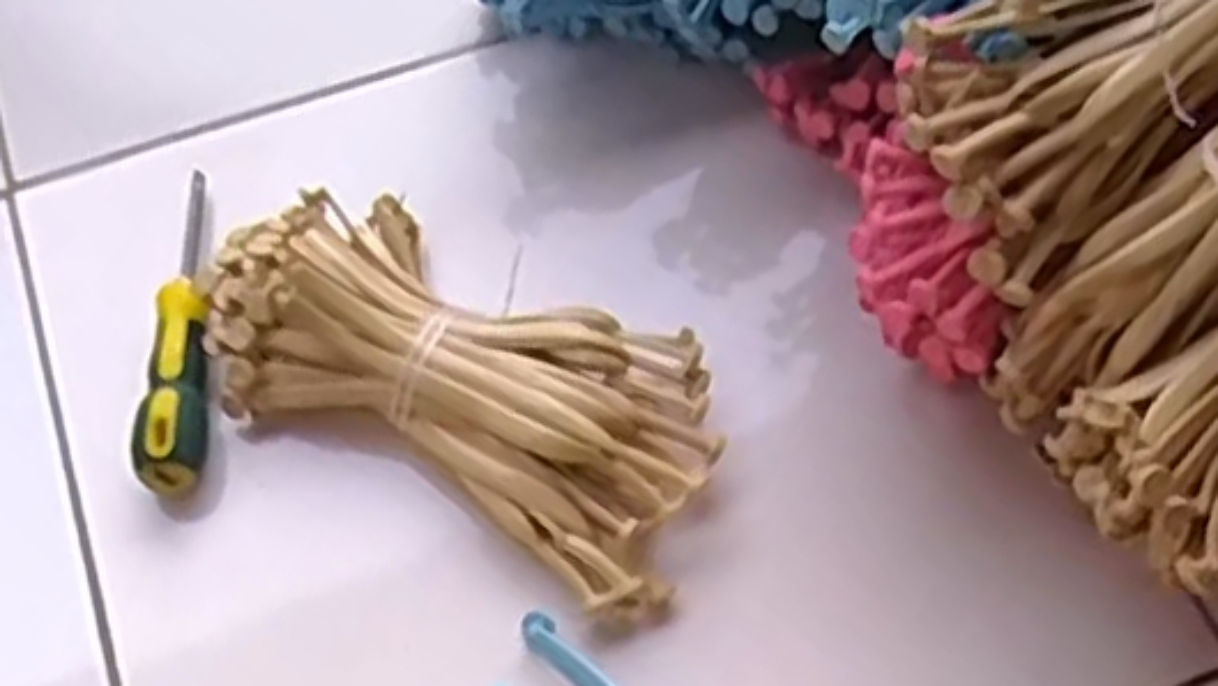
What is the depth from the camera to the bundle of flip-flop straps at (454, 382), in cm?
60.2
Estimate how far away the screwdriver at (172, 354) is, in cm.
62.7
